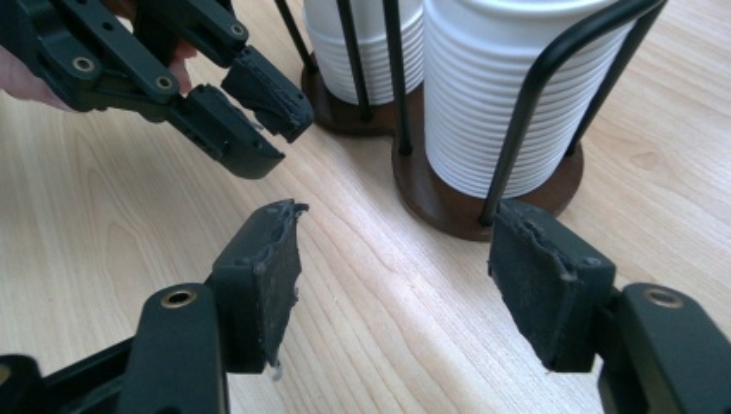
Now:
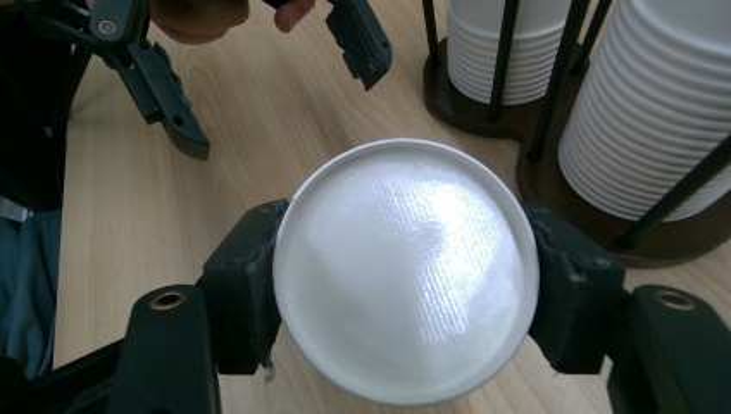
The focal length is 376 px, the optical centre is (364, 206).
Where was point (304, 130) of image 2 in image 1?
[190, 157]
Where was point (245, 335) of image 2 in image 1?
on the gripper
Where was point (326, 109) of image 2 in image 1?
hidden
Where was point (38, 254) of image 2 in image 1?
out of view
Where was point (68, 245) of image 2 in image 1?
out of view
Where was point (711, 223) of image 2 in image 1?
[553, 188]
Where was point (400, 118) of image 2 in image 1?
hidden
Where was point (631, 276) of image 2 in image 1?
hidden
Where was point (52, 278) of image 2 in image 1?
out of view
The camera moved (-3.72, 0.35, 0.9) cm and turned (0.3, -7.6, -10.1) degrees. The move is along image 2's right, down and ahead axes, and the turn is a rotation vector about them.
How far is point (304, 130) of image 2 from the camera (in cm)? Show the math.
Same point in image 1: (190, 157)
Lens distortion: small
Corrected for the turn = (190, 157) rotated by (-0.3, 7.6, 10.1) degrees = (258, 137)
Shift in x = 258 - 304 = -46 px
Pixels from centre = 258 - 364 = -106 px
Depth = (focal length * move right - pixels from centre * move ahead) / shift = (376 * (-3.72) - (-106) * 0.9) / (-46) = (-1398.72 - (-95.4)) / (-46) = -1303.32 / (-46) = 28.3 cm
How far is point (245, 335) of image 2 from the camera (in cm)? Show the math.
Same point in image 1: it moves with the camera, so can't triangulate
Depth: about 7.1 cm
